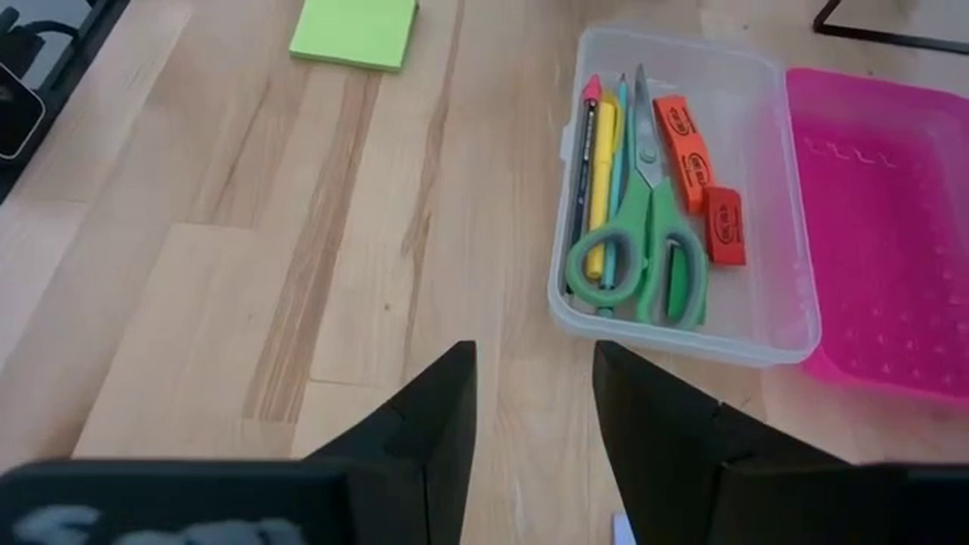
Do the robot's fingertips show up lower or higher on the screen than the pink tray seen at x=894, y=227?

lower

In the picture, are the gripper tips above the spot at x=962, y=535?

yes

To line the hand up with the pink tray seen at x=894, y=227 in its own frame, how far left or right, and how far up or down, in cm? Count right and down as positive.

(26, 3)

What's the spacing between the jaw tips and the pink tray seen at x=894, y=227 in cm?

33

